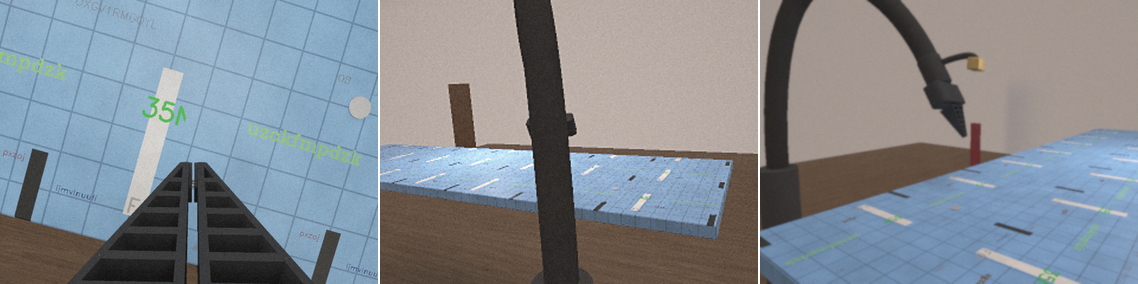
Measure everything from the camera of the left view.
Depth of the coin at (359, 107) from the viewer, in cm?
I'd estimate 24.5 centimeters.
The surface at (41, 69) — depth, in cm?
It's about 23.5 centimeters away.
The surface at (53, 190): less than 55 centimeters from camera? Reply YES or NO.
YES
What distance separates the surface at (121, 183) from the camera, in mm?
242 millimeters from the camera.
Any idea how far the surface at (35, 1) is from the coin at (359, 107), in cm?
27.1 centimeters
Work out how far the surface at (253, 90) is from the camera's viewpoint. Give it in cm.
Around 24.3 centimeters.
